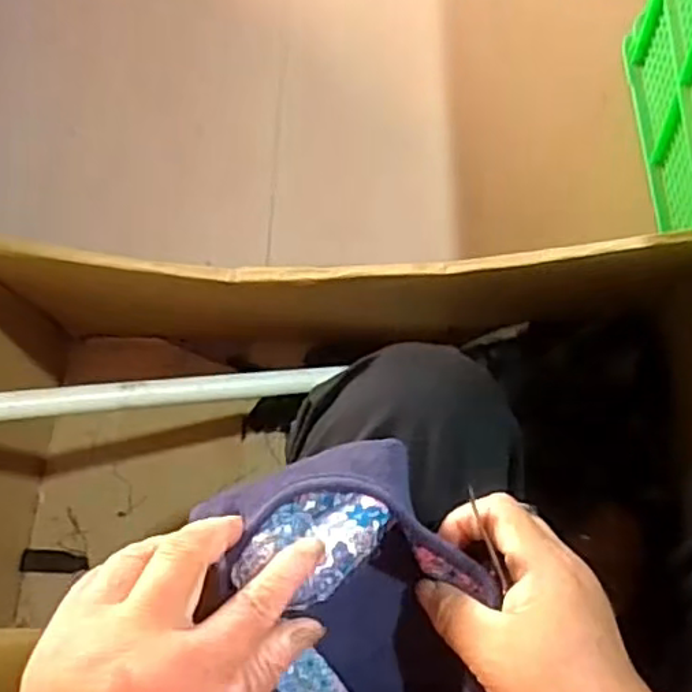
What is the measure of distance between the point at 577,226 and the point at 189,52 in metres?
0.582

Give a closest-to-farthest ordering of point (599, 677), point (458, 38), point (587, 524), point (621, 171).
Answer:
point (599, 677)
point (587, 524)
point (621, 171)
point (458, 38)

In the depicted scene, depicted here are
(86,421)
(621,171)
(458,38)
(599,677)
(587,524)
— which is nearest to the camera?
(599,677)

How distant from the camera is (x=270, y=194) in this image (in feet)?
3.408

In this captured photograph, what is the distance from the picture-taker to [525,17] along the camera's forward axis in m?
1.095

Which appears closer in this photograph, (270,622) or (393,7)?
(270,622)

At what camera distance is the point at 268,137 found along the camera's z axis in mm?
1077

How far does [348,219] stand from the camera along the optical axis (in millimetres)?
1010

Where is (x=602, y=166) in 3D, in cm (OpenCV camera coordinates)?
(32.4, -22.6, 99.7)

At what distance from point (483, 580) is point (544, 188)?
726 mm

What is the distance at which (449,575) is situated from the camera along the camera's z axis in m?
0.363

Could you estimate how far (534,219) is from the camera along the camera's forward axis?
96.4 centimetres

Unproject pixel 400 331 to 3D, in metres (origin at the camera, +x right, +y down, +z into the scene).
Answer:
(0.059, -0.015, 0.858)

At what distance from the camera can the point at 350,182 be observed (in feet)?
3.399

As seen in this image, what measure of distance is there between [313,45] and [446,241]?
367mm

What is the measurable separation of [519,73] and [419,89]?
0.133 metres

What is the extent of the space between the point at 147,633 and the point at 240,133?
0.882m

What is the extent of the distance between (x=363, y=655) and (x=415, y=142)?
0.782m

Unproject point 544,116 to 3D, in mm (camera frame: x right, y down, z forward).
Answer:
(257, -294, 1028)

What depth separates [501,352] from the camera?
814 millimetres

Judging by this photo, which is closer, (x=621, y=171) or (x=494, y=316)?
(x=494, y=316)

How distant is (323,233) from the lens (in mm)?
1005

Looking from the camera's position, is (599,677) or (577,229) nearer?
(599,677)
